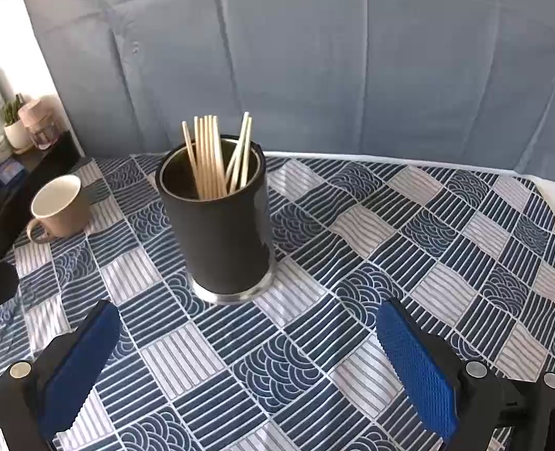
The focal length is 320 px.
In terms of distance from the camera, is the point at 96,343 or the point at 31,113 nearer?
the point at 96,343

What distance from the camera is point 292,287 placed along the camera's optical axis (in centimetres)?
39.5

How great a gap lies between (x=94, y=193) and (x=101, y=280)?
21.4 centimetres

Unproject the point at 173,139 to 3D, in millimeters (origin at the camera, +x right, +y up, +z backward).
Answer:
(-198, 164, -573)

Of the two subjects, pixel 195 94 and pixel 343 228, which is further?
pixel 195 94

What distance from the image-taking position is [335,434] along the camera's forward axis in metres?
0.27

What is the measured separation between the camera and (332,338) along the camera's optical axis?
0.35 m

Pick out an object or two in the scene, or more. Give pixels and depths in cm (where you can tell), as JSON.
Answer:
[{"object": "dark holder", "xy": [219, 221], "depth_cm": 28.5}, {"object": "mug", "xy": [57, 205]}, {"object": "desk", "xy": [296, 386], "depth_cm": 31.0}]

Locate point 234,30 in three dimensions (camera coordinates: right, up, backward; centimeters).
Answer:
(-5.7, 28.7, -40.5)

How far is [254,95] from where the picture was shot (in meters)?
0.49

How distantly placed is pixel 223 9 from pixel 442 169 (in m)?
0.46

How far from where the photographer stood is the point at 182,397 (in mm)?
299

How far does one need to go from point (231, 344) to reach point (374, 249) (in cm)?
22.8

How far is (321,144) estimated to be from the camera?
1.799 ft

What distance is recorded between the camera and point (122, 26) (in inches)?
15.81

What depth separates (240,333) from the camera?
13.94 inches

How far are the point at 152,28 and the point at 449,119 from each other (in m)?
0.51

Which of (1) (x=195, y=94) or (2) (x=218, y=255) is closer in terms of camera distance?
(2) (x=218, y=255)
